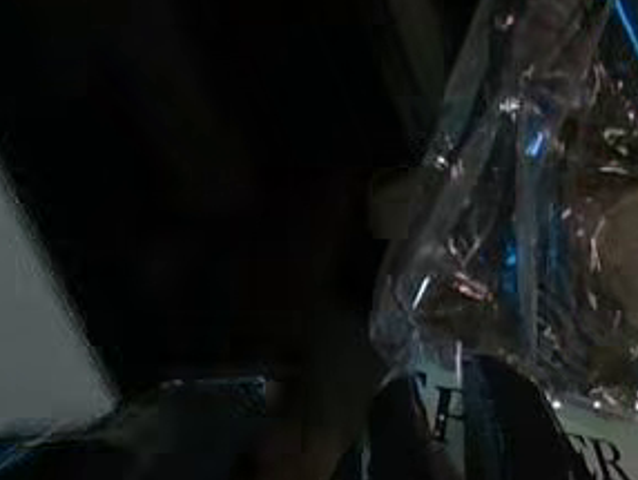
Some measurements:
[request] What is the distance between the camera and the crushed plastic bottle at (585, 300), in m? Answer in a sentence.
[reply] In camera coordinates, the crushed plastic bottle at (585, 300) has a depth of 0.12 meters.
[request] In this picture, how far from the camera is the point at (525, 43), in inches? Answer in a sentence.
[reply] The point at (525, 43) appears at a camera distance of 5 inches.
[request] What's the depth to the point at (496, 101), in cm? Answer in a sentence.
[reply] The camera sees the point at (496, 101) at a depth of 13 centimeters.
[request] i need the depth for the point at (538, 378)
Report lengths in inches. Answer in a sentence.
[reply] The camera is separated from the point at (538, 378) by 5 inches.
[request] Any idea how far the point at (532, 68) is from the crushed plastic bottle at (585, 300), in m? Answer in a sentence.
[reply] Between the point at (532, 68) and the crushed plastic bottle at (585, 300), the distance is 0.03 meters.
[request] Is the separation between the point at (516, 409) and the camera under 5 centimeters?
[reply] no
